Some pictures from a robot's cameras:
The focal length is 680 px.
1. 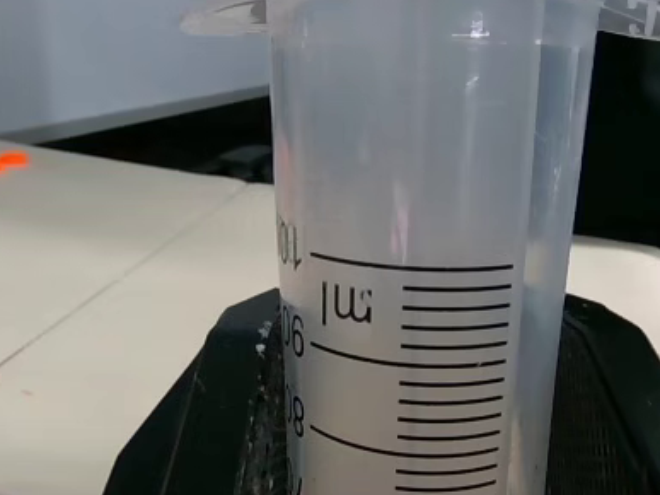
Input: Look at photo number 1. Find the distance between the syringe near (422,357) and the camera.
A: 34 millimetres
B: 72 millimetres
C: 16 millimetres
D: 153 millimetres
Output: B
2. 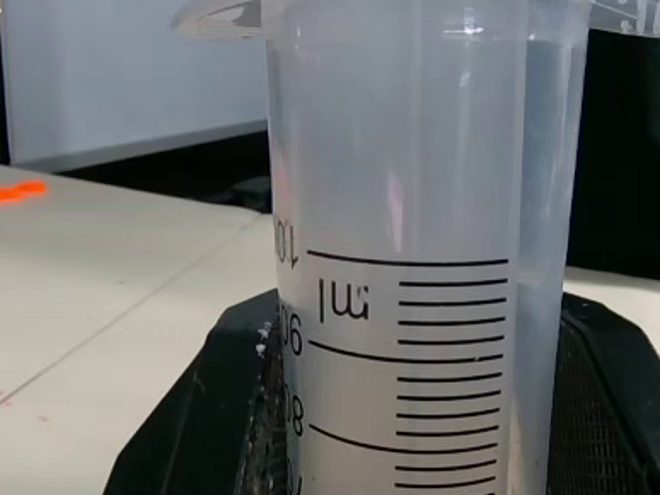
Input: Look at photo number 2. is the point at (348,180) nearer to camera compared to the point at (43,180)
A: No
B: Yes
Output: B
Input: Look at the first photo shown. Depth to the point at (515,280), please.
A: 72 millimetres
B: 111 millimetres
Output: A
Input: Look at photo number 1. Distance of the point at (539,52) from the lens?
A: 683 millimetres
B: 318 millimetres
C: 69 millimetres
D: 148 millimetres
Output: C
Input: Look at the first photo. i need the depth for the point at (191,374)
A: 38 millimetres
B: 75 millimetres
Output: B
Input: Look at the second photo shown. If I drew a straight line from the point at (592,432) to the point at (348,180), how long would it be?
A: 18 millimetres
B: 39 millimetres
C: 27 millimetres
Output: B
